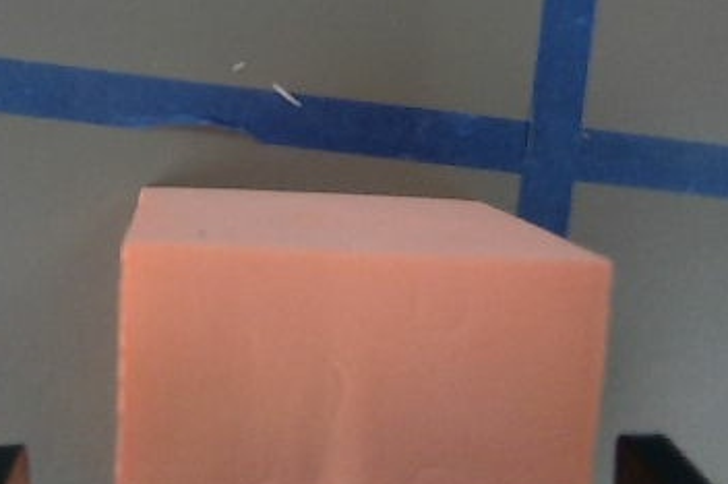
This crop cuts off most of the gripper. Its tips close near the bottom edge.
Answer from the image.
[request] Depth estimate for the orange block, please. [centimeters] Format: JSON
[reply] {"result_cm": 12}
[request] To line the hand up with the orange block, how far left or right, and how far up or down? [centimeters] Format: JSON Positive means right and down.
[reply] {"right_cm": 0, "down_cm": -3}
